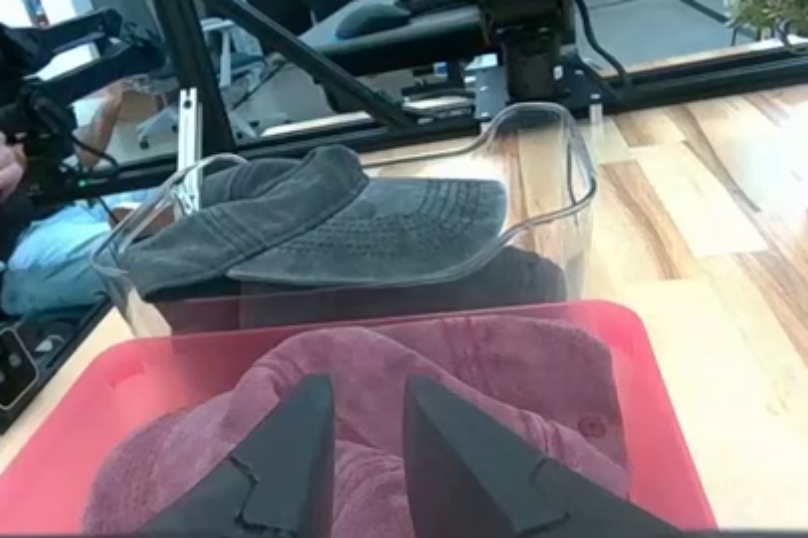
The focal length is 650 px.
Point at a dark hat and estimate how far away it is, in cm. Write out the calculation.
Position in the image: (301, 223)
Edges: (169, 225), (505, 208)
Size in pixels = sqrt((505 - 169)^2 + (225 - 208)^2) = 336 px
True size: about 16.6 cm
Depth = focal length * true size / size in pixels = 650 * 16.6 / 336 = 32.1 cm
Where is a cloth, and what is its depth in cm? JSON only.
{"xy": [524, 366], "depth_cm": 22.6}
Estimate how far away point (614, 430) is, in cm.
21.1
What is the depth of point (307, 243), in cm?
30.7
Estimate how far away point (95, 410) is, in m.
0.321
